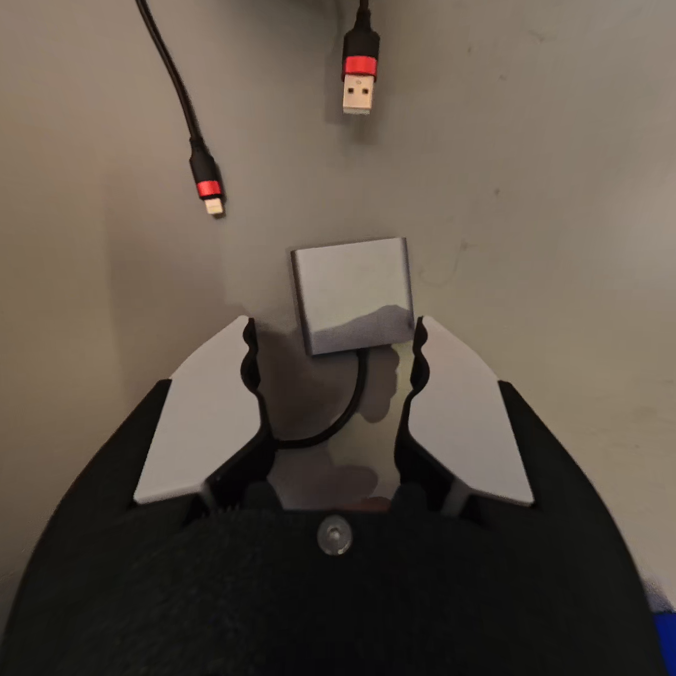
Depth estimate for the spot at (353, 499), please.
That's 16.5 centimeters.
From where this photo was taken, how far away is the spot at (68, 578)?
Its depth is about 4.7 centimeters.
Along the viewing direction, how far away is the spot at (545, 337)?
About 16.7 centimeters.
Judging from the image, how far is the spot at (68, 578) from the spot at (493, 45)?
They're about 24.4 centimeters apart.
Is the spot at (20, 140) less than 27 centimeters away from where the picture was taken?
yes
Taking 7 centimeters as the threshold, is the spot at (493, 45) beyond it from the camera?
yes
